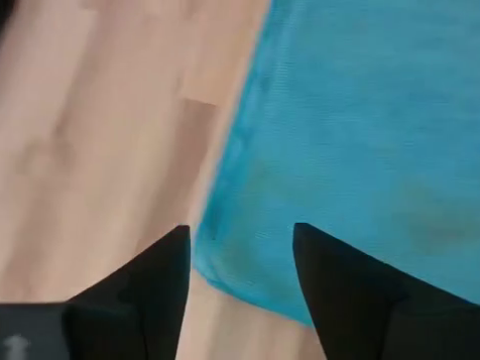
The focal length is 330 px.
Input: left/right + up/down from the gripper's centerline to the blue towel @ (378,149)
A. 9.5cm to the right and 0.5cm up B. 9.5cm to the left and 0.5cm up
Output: A
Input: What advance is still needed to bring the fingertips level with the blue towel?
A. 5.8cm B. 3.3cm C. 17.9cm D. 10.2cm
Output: D
